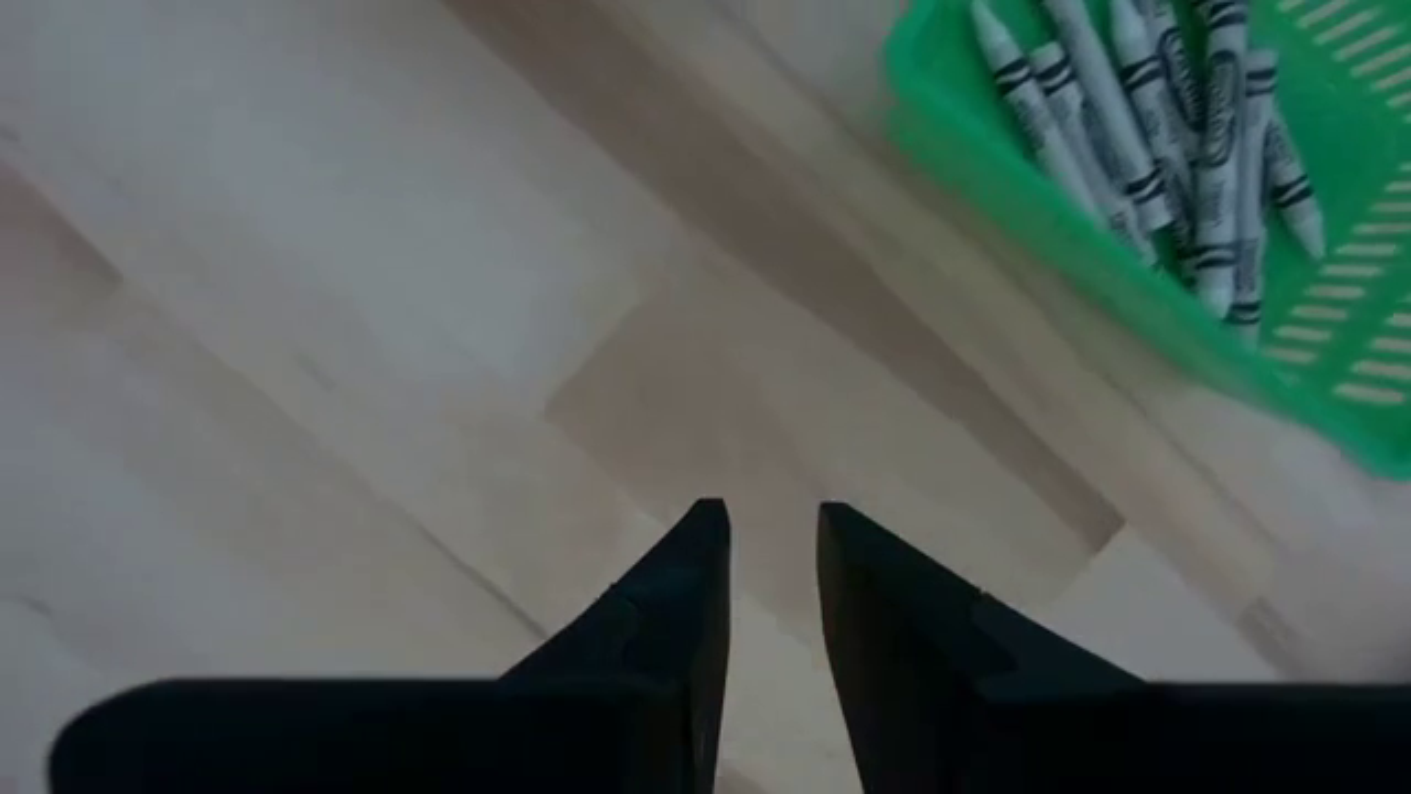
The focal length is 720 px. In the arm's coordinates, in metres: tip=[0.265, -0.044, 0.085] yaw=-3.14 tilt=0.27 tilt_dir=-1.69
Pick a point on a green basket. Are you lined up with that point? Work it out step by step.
Green basket: pixel (1326, 373)
Where the gripper would land: (736, 437)
Error right in the image ≈ 0.152 m
Error up in the image ≈ 0.021 m
Image right, in the arm's axes = (cos(yaw), sin(yaw)) = (cos(-3.14), sin(-3.14)) = (-1.000, -0.002)
Image up, in the arm's axes = (-sin(yaw), cos(yaw)) = (0.002, -1.000)
Move = error right × image right + error up × image up = 0.152 × (-1.000, -0.002) + 0.021 × (0.002, -1.000) = (-0.152, -0.021) m
New position = tip + move = (0.265, -0.044) + (-0.152, -0.021) = (0.113, -0.065) m
Distance to move = √((-0.152)² + (-0.021)²) = 0.153 m
Lined up (within 0.02 m)? 0.153 ≥ 0.02, so no
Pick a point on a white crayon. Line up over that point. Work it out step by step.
White crayon: pixel (1138, 177)
Where the gripper would land: (736, 437)
Error right in the image ≈ 0.108 m
Error up in the image ≈ 0.072 m
Image right, in the arm's axes = (cos(yaw), sin(yaw)) = (cos(-3.14), sin(-3.14)) = (-1.000, -0.002)
Image up, in the arm's axes = (-sin(yaw), cos(yaw)) = (0.002, -1.000)
Move = error right × image right + error up × image up = 0.108 × (-1.000, -0.002) + 0.072 × (0.002, -1.000) = (-0.108, -0.072) m
New position = tip + move = (0.265, -0.044) + (-0.108, -0.072) = (0.157, -0.116) m
Distance to move = √((-0.108)² + (-0.072)²) = 0.130 m
Lined up already (within 0.02 m)? 0.130 ≥ 0.02, so no
